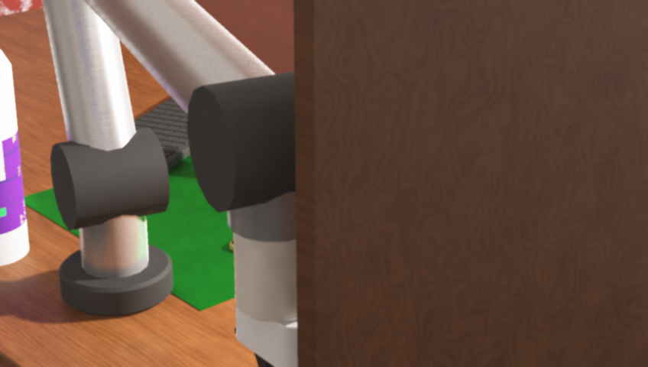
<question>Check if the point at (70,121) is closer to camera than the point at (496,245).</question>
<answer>No.</answer>
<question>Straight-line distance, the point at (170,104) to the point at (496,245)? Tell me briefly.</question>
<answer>That's roughly 107 centimeters.</answer>
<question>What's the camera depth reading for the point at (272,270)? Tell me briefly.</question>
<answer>102 centimeters.</answer>
